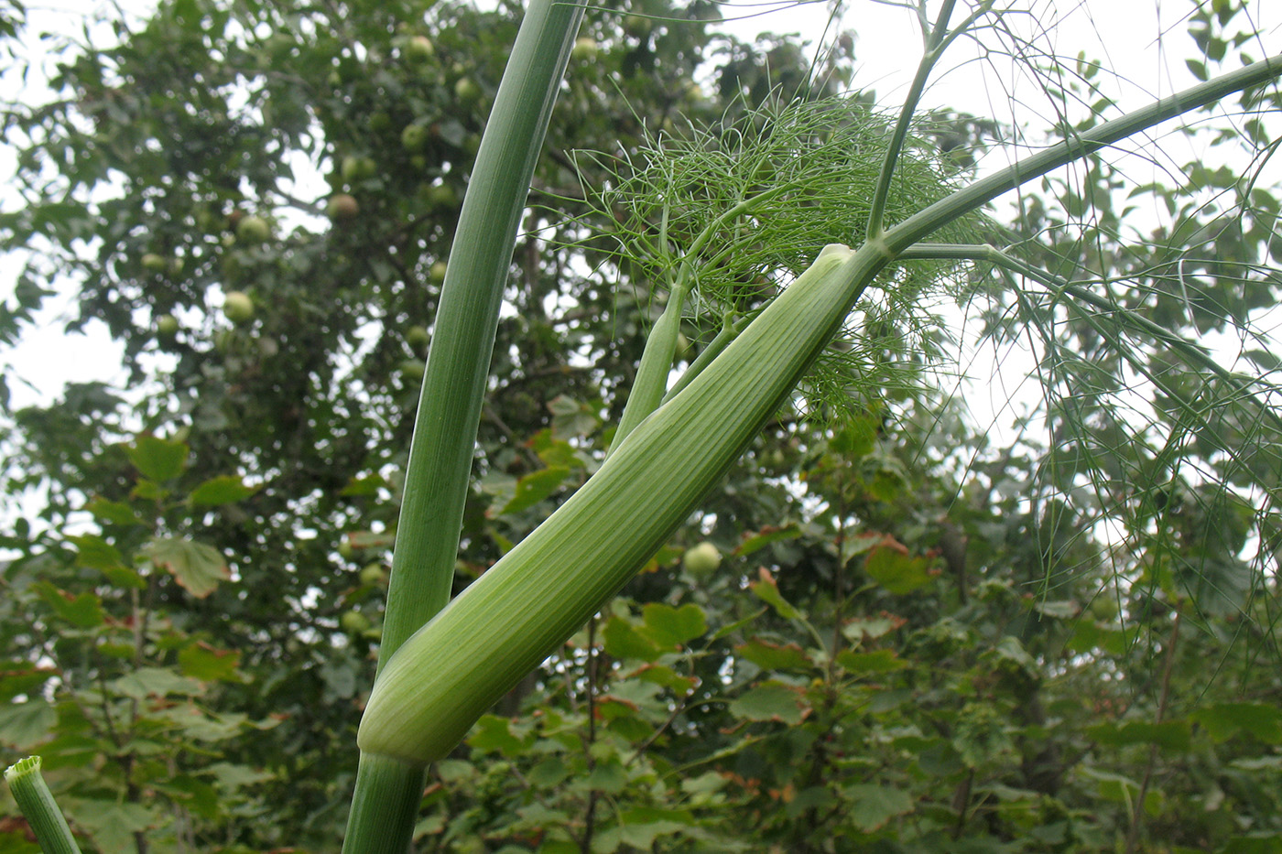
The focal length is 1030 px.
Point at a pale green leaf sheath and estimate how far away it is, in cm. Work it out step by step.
Pixel: (605, 524)
Opposite edges: (378, 751), (882, 248)
Apparent size = sqrt((882 - 378)^2 + (751 - 248)^2) = 712 px
Actual size: about 12.5 cm
Distance = focal length * actual size / apparent size = 1030 * 12.5 / 712 = 18.1 cm
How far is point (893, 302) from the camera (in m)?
0.26
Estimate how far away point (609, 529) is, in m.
0.18
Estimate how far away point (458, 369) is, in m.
0.20
